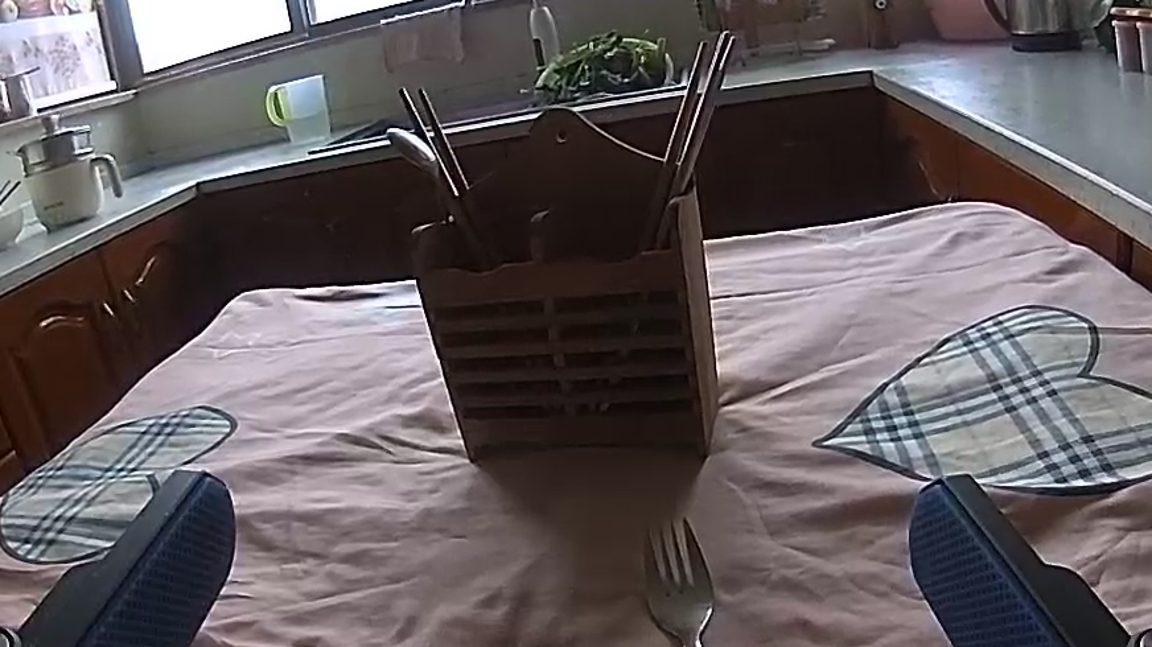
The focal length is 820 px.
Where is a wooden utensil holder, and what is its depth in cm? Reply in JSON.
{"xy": [567, 350], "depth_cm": 42.3}
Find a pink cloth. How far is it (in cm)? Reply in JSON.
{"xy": [391, 565], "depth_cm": 36.8}
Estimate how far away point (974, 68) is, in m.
1.220
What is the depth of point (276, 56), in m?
2.150
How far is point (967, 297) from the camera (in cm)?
52.2
